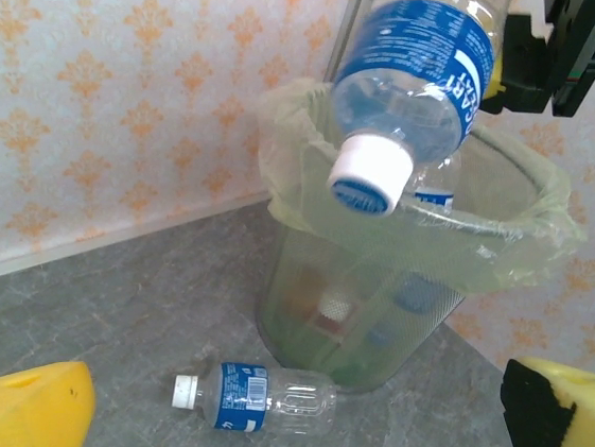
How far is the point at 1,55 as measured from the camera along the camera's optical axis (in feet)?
1.313

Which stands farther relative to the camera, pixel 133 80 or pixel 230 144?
pixel 230 144

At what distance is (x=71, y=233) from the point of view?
0.573 meters

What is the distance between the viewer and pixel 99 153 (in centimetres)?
53.3

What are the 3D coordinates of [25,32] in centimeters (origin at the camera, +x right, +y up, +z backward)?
(-26.7, 18.8, -40.3)

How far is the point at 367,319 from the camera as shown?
16.16 inches

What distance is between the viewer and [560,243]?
341mm

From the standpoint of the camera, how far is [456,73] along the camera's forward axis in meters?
0.167

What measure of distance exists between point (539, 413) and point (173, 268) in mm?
543

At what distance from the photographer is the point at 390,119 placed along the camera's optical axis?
170 millimetres

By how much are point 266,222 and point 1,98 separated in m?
0.409

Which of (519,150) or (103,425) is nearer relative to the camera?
(103,425)

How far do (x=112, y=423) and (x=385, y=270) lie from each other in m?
0.299

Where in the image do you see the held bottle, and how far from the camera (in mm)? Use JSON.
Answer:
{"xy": [414, 69], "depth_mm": 163}

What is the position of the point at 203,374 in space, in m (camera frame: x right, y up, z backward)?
(-0.106, -0.169, -0.464)

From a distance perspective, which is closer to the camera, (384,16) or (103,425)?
(384,16)

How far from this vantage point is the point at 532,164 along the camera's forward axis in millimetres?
437

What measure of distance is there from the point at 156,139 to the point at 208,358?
307 mm
